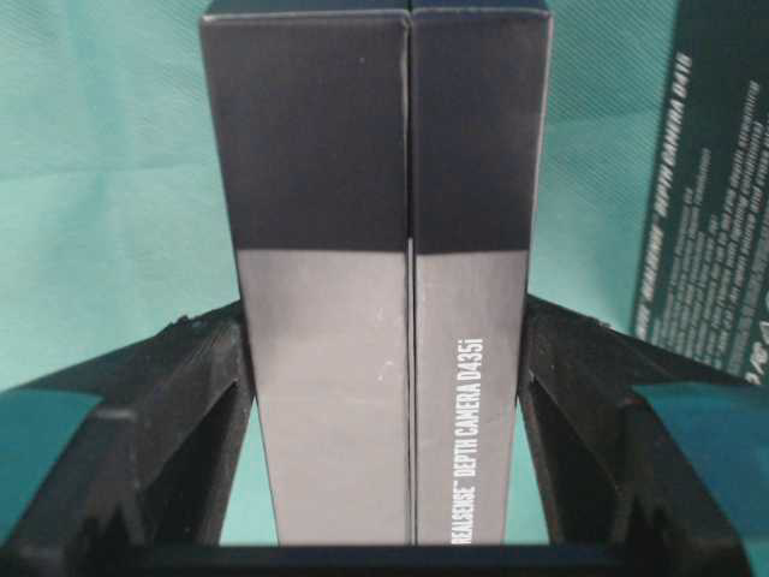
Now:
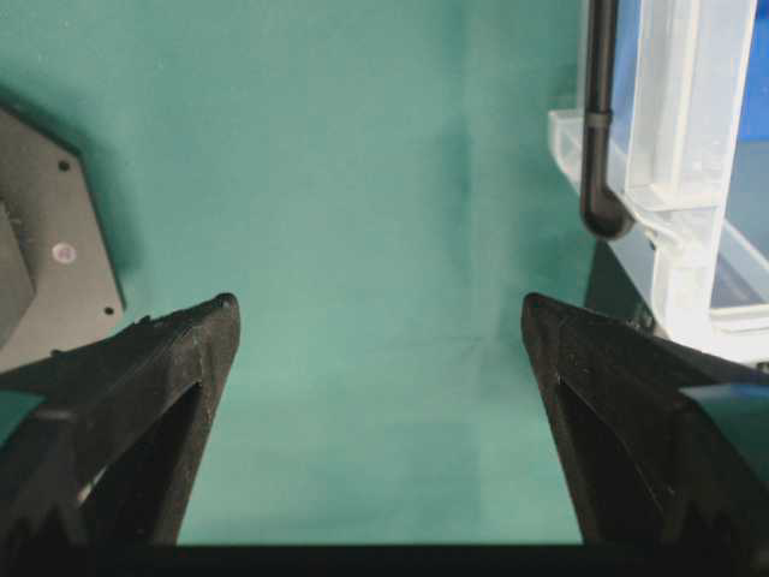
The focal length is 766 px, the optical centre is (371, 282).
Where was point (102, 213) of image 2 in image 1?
out of view
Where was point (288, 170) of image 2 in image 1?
out of view
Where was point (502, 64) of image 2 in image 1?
out of view
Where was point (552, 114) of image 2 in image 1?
out of view
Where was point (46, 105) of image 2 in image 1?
out of view
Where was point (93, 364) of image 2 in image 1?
on the gripper
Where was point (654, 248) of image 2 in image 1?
out of view
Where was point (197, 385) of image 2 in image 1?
on the gripper
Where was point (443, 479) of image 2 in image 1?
hidden
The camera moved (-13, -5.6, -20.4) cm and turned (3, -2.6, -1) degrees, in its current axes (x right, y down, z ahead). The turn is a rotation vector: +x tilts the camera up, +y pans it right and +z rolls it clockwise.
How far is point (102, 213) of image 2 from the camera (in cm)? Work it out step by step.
Same point in image 1: out of view, so can't triangulate
Estimated depth ~ 38.7 cm
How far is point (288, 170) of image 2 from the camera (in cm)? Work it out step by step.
Same point in image 1: out of view, so can't triangulate
Estimated depth ~ 38.1 cm
